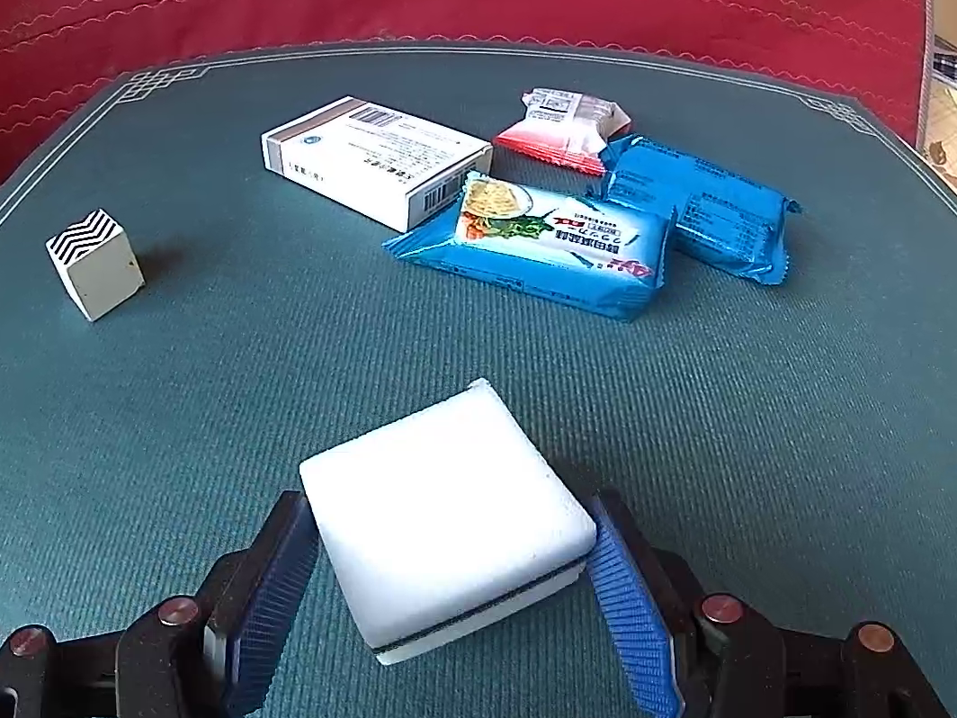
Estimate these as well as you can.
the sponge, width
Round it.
about 5 centimeters
